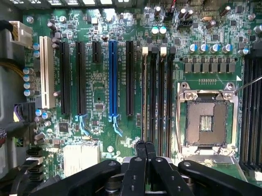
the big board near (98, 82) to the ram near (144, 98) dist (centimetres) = 6.1
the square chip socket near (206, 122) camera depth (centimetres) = 20.0
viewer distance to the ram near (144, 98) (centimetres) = 20.0
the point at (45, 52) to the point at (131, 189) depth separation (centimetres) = 11.4
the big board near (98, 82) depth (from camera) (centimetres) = 20.4
